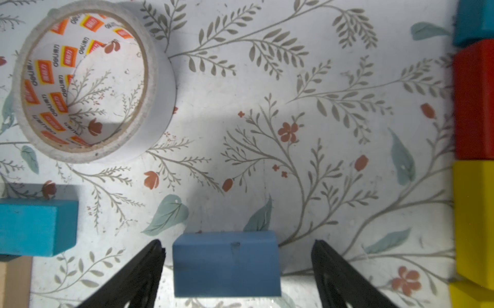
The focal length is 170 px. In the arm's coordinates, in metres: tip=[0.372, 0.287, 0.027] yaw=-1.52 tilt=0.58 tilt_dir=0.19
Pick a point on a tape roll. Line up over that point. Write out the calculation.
Tape roll: at (91, 113)
Where the gripper would land: (240, 247)
Error right in the picture ≈ -0.110 m
Error up in the picture ≈ 0.079 m
Picture right, in the arm's axes = (cos(yaw), sin(yaw)) = (cos(-1.52), sin(-1.52)) = (0.051, -0.999)
Picture up, in the arm's axes = (-sin(yaw), cos(yaw)) = (0.999, 0.051)
Move = error right · picture right + error up · picture up = -0.110 · (0.051, -0.999) + 0.079 · (0.999, 0.051) = (0.073, 0.114) m
Target = tip + move = (0.372, 0.287) + (0.073, 0.114) = (0.445, 0.401) m
Length of the move = √(0.073² + 0.114²) = 0.135 m
Lined up before moving (within 0.02 m)? 0.135 ≥ 0.02, so no
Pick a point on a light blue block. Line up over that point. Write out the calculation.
Light blue block: at (38, 223)
Where the gripper would land: (240, 247)
Error right in the picture ≈ -0.127 m
Error up in the picture ≈ 0.008 m
Picture right, in the arm's axes = (cos(yaw), sin(yaw)) = (cos(-1.52), sin(-1.52)) = (0.051, -0.999)
Picture up, in the arm's axes = (-sin(yaw), cos(yaw)) = (0.999, 0.051)
Move = error right · picture right + error up · picture up = -0.127 · (0.051, -0.999) + 0.008 · (0.999, 0.051) = (0.002, 0.127) m
Target = tip + move = (0.372, 0.287) + (0.002, 0.127) = (0.374, 0.414) m
Length of the move = √(0.002² + 0.127²) = 0.127 m
Lined up before moving (within 0.02 m)? 0.127 ≥ 0.02, so no
